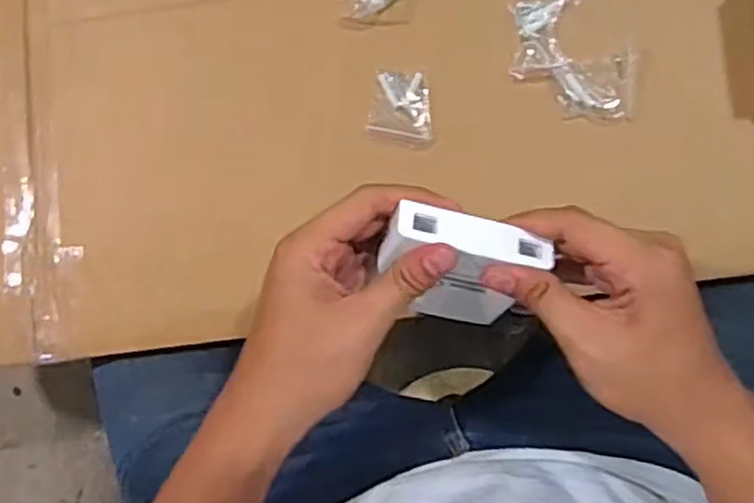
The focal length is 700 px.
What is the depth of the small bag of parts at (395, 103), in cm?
54.0
